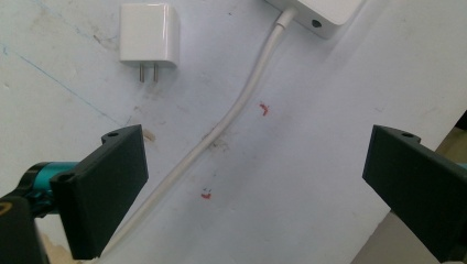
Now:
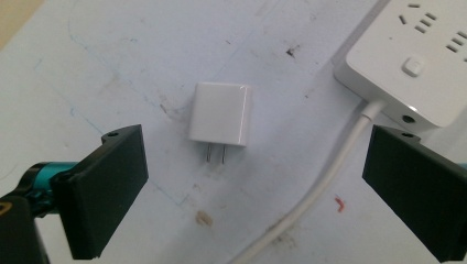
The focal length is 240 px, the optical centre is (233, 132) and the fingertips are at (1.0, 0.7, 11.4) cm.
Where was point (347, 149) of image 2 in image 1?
[264, 59]
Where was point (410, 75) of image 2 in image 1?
out of view
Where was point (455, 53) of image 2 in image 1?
out of view
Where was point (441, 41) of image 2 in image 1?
out of view
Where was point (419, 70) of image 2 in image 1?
out of view
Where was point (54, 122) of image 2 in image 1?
out of view
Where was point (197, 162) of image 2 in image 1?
[136, 86]
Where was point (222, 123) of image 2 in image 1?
[149, 42]
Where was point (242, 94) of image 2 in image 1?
[165, 11]
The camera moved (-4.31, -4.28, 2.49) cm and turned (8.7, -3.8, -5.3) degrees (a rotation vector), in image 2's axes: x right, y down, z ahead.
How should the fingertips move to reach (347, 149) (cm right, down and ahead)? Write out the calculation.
Match in image 1: (264, 59)
Lens distortion: small
With the camera's turn undone = (264, 59) rotated by (-8.7, 3.8, 5.3) degrees = (284, 100)
Shift in x = 284 - 347 = -63 px
Pixels from centre = 284 - 233 = 51 px
Depth = (focal length * move right - pixels from centre * move ahead) / shift = (240 * (-4.31) - 51 * 2.49) / (-63) = (-1034.4 - 126.99) / (-63) = -1161.39 / (-63) = 18.4 cm
Right of the camera = (x - centre x) * depth / focal length = (347 - 233) * 18.4 / 240 = 8.7 cm
Down from the camera = (y - centre y) * depth / focal length = (149 - 132) * 18.4 / 240 = 1.3 cm
From the fingertips = (right, down, depth) - fingertips = (8.7, 1.3, 18.4) - (1.0, 0.7, 11.4) = (7.7, 0.6, 7.0) cm
If I closed now, would that point be between the fingertips? no
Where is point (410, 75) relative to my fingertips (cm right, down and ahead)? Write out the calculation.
Match in image 1: out of view, so can't triangulate
Depth by eye ~ 17.1 cm
Right of the camera = (x - centre x) * depth / focal length = (410 - 233) * 17.1 / 240 = 12.6 cm
Down from the camera = (y - centre y) * depth / focal length = (75 - 132) * 17.1 / 240 = -4.1 cm
From the fingertips = (right, down, depth) - fingertips = (12.6, -4.1, 17.1) - (1.0, 0.7, 11.4) = (11.6, -4.8, 5.7) cm
If I closed now, would that point be between the fingertips? no
